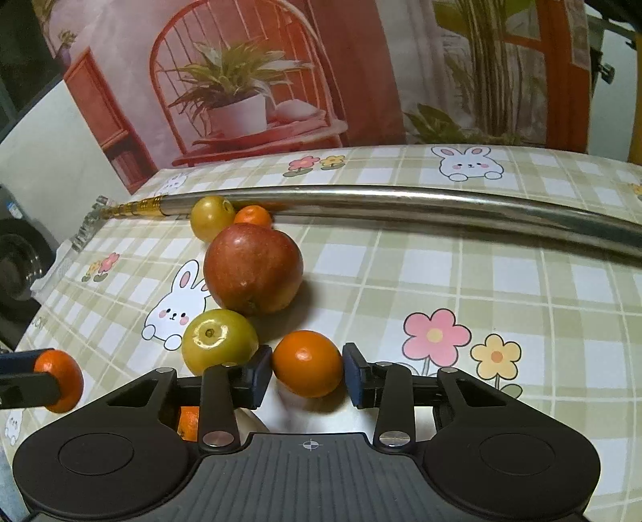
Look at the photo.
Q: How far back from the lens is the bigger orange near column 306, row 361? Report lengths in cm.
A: Roughly 12.9 centimetres.
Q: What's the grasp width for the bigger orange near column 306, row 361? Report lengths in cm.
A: It measures about 3.4 centimetres.
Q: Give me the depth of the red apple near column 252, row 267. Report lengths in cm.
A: It's 17.9 centimetres away.
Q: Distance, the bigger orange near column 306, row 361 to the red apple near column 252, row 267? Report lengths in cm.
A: Around 7.3 centimetres, point to point.
